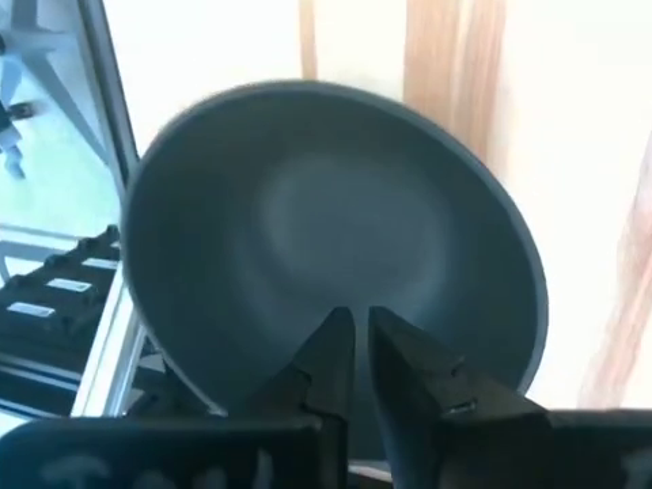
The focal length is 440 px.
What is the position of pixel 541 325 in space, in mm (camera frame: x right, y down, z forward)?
(62, 23, 127)

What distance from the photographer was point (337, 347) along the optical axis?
80 millimetres

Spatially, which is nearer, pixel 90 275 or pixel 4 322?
pixel 4 322

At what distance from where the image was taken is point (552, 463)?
0.036 meters

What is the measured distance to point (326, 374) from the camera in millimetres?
70

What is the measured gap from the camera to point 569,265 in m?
0.191

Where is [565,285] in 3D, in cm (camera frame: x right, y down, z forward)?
(10.5, 1.8, 19.5)

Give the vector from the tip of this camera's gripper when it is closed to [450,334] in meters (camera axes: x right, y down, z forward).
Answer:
(0.041, 0.016, 0.065)

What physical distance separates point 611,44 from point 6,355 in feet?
1.434

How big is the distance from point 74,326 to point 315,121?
31.5cm

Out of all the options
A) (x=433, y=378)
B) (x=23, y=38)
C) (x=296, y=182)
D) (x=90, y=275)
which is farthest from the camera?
(x=23, y=38)

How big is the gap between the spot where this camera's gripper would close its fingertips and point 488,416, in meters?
0.054

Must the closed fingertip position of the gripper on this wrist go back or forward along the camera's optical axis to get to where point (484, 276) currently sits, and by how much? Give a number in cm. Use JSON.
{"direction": "forward", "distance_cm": 4.7}

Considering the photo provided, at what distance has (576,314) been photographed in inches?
7.85

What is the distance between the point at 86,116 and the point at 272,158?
126.1 cm

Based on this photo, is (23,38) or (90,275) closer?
(90,275)

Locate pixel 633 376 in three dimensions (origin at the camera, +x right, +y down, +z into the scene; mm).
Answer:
(141, 61, 204)

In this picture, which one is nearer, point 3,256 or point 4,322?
point 4,322

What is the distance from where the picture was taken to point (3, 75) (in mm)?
1122

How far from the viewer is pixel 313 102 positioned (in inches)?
5.33

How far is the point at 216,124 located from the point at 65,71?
4.357ft

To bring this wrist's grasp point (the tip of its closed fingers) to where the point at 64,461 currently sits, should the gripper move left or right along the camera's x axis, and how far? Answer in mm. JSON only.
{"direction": "left", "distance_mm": 30}

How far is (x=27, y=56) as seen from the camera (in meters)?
1.083

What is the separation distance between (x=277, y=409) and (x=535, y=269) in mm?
92

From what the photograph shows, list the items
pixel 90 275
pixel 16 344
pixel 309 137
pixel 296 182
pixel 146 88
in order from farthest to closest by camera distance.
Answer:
pixel 90 275, pixel 16 344, pixel 146 88, pixel 296 182, pixel 309 137

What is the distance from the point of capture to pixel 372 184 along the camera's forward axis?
0.568ft

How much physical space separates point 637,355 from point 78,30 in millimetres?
309
